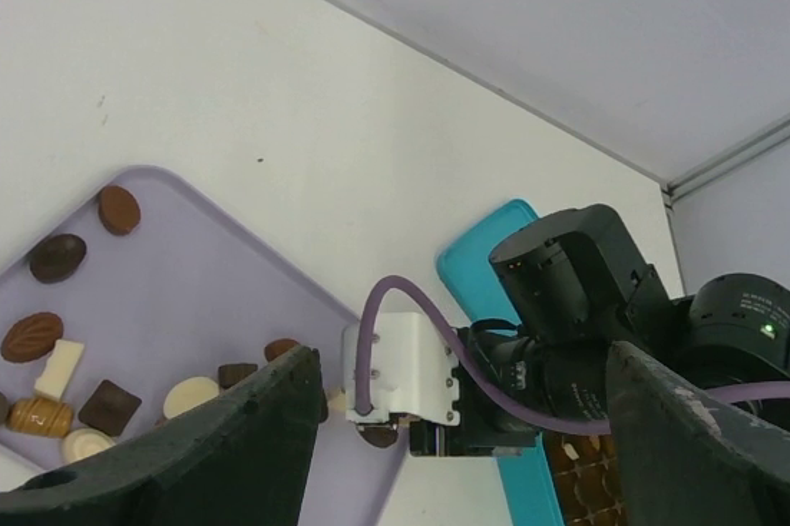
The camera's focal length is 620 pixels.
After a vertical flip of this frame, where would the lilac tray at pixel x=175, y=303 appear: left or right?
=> left
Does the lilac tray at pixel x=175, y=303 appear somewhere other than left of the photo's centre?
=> no
